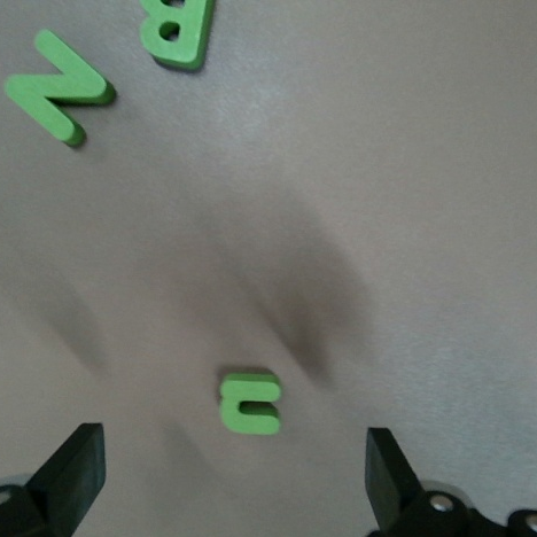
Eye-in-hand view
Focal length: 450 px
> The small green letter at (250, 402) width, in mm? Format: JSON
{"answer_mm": 24}
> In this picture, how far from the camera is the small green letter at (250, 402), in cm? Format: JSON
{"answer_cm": 18.9}
